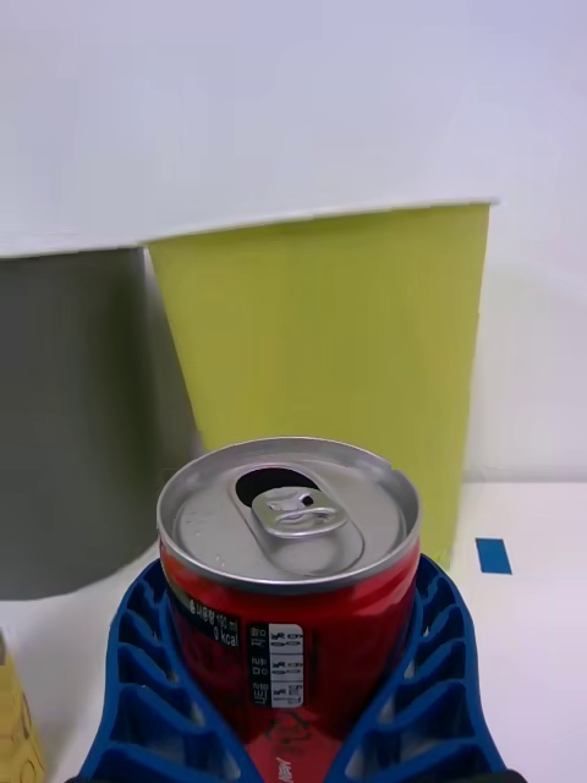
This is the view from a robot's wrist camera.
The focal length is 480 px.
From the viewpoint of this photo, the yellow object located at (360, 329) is 21.8cm away.
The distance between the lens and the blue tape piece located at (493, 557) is 33.0cm.
